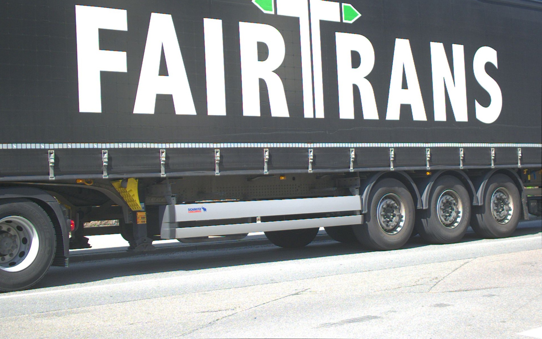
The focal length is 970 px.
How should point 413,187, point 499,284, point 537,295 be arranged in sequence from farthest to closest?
point 413,187, point 499,284, point 537,295

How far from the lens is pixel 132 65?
11197 mm

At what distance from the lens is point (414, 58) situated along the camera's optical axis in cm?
1421

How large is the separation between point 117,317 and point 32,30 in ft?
11.4

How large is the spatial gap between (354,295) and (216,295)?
1398 millimetres

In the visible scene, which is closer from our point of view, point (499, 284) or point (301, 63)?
point (499, 284)

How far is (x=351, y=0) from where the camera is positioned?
13.6 m

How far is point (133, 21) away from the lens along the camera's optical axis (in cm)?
1122

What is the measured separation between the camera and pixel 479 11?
1529 cm

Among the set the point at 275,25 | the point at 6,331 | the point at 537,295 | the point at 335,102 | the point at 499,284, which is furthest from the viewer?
the point at 335,102

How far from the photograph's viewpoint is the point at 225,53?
1205 cm

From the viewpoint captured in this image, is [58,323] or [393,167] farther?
[393,167]

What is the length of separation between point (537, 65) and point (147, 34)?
7.66 meters

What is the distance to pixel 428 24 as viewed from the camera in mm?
14545

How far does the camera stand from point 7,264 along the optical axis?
10.4m

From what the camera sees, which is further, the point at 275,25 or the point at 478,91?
the point at 478,91

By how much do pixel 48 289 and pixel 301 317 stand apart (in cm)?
340

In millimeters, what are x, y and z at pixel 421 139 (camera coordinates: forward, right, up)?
(14075, 2208, 389)

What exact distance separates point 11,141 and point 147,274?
104 inches

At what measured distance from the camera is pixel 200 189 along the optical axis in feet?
40.6

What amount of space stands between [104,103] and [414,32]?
5.27 m

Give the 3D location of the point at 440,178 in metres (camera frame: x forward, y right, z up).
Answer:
(14.22, 2.52, -0.18)

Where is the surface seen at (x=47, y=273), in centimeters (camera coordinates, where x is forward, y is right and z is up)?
(1040, -238, -114)
